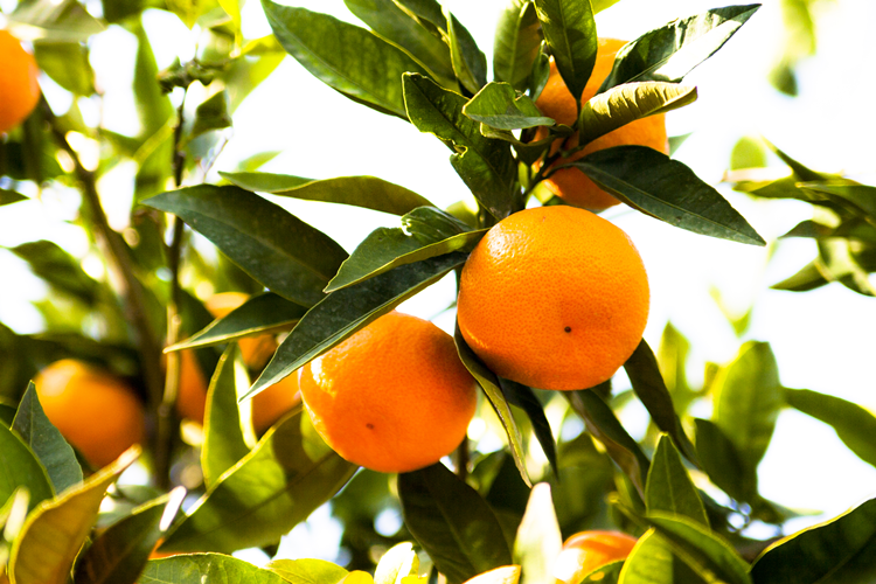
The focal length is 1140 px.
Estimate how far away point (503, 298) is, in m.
0.377
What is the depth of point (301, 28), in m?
0.419
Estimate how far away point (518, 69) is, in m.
0.429
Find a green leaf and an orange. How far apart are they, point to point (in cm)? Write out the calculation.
Green leaf: pixel (350, 313), depth: about 37.7 cm
Orange: pixel (553, 299), depth: about 37.6 cm
Difference in the image plane: about 6.7 cm
Depth difference = 37.7 - 37.6 = 0.1 cm
Straight-line distance = sqrt(difference in the image plane^2 + depth difference^2) = sqrt(6.7^2 + 0.1^2) = 6.7 cm
